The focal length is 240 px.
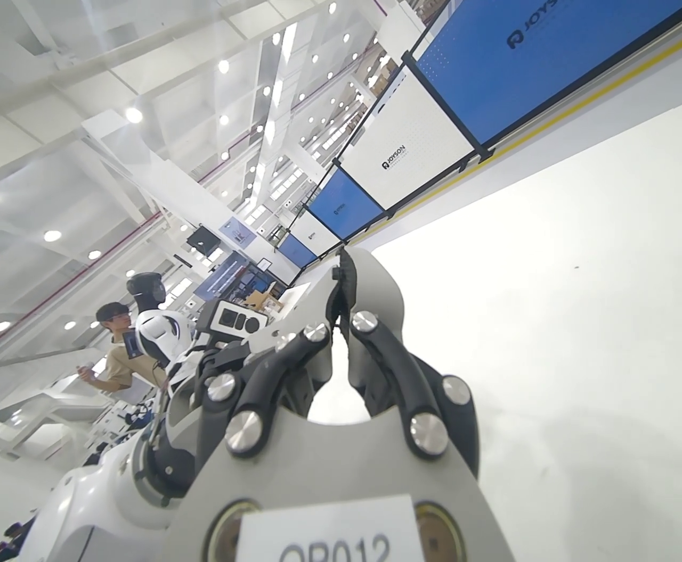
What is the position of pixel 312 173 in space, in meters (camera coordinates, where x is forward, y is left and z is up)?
(6.127, 1.167, 2.321)

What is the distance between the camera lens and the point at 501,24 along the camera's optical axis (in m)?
1.411

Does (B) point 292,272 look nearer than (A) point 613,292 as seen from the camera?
No

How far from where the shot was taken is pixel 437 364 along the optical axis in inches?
11.26

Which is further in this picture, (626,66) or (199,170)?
(199,170)

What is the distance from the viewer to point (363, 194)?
10.148 ft

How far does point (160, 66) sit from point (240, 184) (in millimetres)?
2957

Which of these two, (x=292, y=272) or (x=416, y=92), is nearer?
(x=416, y=92)

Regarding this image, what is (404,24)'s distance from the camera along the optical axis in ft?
12.315

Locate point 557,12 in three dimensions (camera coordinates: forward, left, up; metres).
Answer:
(1.267, -1.078, 1.352)

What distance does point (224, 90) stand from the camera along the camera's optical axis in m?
4.139

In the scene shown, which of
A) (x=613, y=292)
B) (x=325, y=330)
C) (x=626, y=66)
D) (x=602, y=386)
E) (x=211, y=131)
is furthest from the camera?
(x=211, y=131)

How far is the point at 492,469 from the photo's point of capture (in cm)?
18.3

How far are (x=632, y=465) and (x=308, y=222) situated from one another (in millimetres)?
4214

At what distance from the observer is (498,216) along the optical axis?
38.0 cm

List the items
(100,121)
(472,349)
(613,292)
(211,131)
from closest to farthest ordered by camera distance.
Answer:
(613,292) < (472,349) < (100,121) < (211,131)

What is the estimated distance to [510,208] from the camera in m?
0.369

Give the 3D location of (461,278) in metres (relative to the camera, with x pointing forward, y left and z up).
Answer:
(0.355, -0.156, -0.023)

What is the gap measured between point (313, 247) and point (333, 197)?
1.488 metres

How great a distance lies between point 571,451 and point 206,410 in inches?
8.76

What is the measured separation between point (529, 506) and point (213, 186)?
21.221 feet

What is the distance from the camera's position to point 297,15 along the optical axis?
3.773 m

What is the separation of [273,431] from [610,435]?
0.695ft
